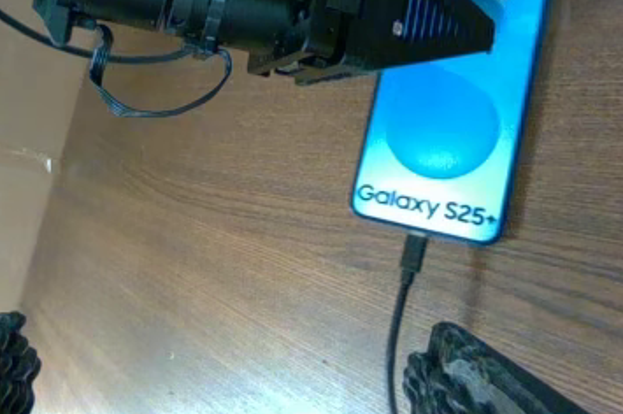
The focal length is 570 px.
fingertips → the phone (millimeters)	232
